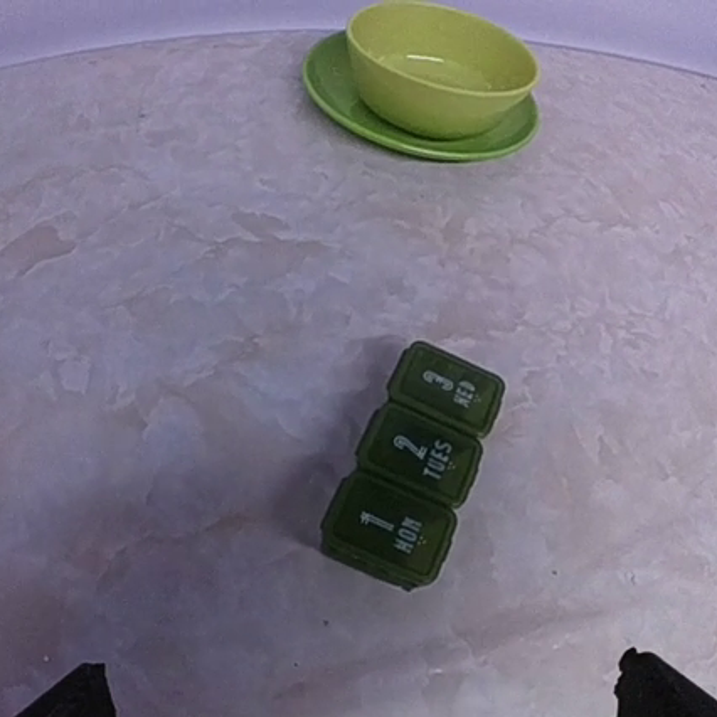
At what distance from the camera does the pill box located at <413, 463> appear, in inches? The depth is 8.0 inches.
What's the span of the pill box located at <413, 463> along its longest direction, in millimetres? I make the pill box located at <413, 463> about 42 millimetres.
